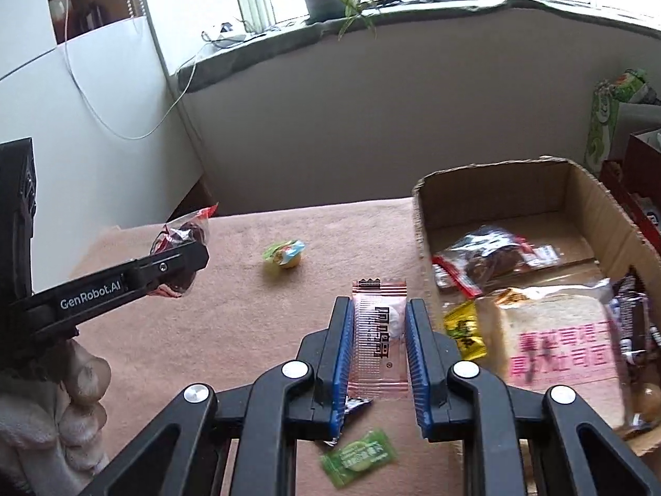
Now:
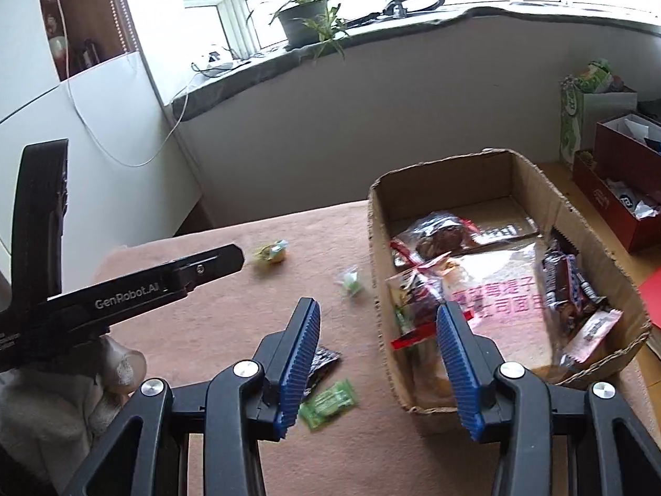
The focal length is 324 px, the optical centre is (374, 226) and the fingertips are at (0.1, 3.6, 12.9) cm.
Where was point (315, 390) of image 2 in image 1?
[341, 439]
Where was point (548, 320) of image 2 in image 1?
[623, 374]
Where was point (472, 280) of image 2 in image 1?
[542, 320]
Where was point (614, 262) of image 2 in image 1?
out of view
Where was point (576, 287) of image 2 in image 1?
[648, 333]
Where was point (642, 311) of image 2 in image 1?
out of view
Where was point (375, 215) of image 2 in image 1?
[421, 224]
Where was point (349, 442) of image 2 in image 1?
out of view
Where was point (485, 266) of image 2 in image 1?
[553, 302]
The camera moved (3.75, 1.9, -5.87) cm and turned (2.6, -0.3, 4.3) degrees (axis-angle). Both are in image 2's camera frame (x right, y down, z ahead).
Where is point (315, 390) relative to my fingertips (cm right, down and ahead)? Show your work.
Same point in image 1: (341, 439)
Lens distortion: too large to triangulate
Estimated depth ≈ 23.4 cm
Right of the camera ≈ -4.8 cm
Down from the camera ≈ 13.3 cm
Offset = (right, down, depth) − fingertips = (-4.8, 13.3, 23.4) − (0.1, 3.6, 12.9) = (-4.9, 9.7, 10.5) cm
Between the fingers? no
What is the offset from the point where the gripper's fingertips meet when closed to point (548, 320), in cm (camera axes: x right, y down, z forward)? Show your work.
Same point in image 1: (623, 374)
Lens distortion: too large to triangulate
Estimated depth ≈ 19.3 cm
Right of the camera ≈ 11.9 cm
Down from the camera ≈ 6.5 cm
Offset = (right, down, depth) − fingertips = (11.9, 6.5, 19.3) − (0.1, 3.6, 12.9) = (11.8, 2.9, 6.4) cm
Between the fingers? no
